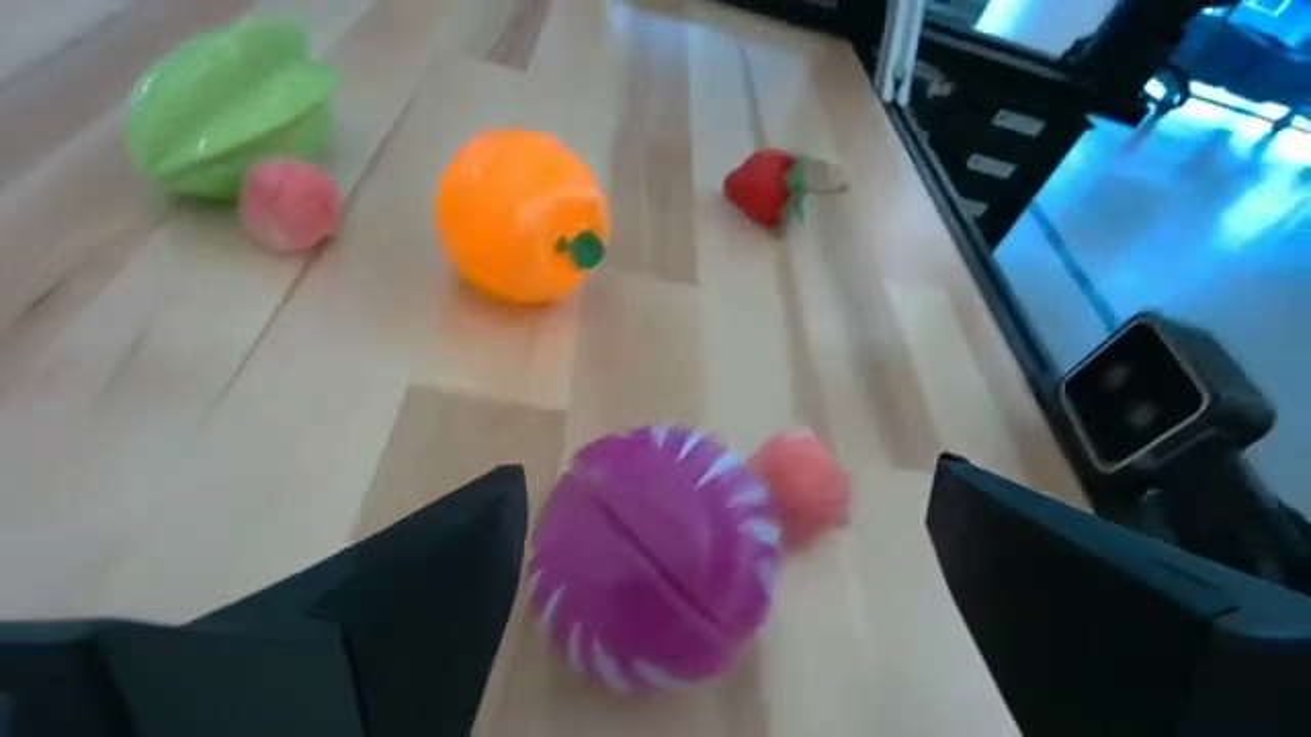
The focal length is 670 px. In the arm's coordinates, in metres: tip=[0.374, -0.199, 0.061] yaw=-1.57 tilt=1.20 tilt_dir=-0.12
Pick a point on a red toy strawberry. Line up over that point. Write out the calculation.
Red toy strawberry: at (767, 187)
Going straight down, the gripper lands at: (679, 565)
Offset right in the picture ≈ 0.047 m
Offset up in the picture ≈ 0.202 m
Picture right, in the arm's axes = (cos(yaw), sin(yaw)) = (cos(-1.57), sin(-1.57)) = (0.001, -1.000)
Picture up, in the arm's axes = (-sin(yaw), cos(yaw)) = (1.000, 0.001)
Move = offset right × picture right + offset up × picture up = 0.047 × (0.001, -1.000) + 0.202 × (1.000, 0.001) = (0.202, -0.047) m
Target = tip + move = (0.374, -0.199) + (0.202, -0.047) = (0.576, -0.246) m
Length of the move = √(0.202² + (-0.047)²) = 0.207 m
Lined up to begin with (within 0.02 m)? 0.207 ≥ 0.02, so no
